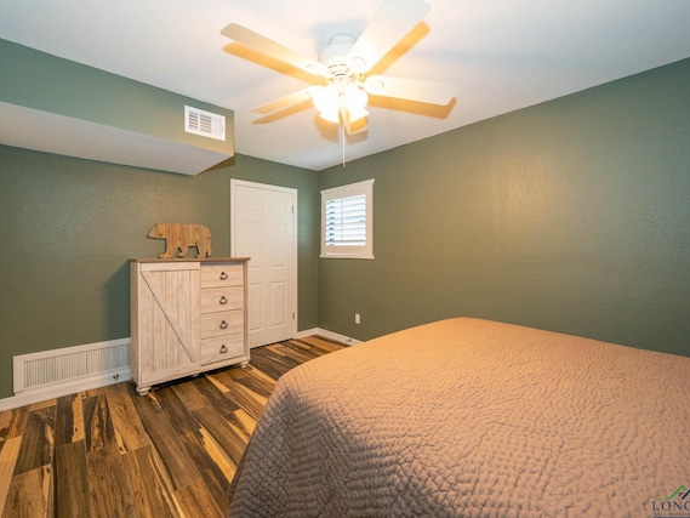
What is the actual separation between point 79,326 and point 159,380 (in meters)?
0.84

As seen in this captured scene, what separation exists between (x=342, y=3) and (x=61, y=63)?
1711mm

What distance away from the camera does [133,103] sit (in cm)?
203

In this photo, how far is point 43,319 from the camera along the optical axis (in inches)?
97.1

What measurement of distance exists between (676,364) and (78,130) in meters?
3.47

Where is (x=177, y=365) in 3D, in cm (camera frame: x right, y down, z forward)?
(-147, 94, 267)

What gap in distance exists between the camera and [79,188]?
258 centimetres

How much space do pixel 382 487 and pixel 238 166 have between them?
3.50 m

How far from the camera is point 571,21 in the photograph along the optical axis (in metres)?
1.51

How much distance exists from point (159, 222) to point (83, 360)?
53.6 inches

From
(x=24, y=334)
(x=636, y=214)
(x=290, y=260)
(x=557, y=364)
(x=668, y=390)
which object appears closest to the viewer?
(x=668, y=390)

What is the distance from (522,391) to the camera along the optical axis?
101cm

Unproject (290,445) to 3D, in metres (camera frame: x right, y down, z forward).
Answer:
(-0.19, 0.65, 1.05)

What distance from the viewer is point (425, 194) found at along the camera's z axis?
10.1 ft

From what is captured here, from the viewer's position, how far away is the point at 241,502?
1109mm

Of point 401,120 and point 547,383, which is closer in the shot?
point 547,383

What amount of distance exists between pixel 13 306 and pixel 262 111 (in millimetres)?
2473

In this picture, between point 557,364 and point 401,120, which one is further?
point 401,120

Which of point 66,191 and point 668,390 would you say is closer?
point 668,390

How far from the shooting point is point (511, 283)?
2530 millimetres

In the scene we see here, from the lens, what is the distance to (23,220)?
2.36m

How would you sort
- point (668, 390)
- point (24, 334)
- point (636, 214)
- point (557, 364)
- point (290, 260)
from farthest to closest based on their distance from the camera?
point (290, 260) > point (24, 334) > point (636, 214) > point (557, 364) > point (668, 390)

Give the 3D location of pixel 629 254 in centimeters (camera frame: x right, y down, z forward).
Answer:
(189, -3, 198)
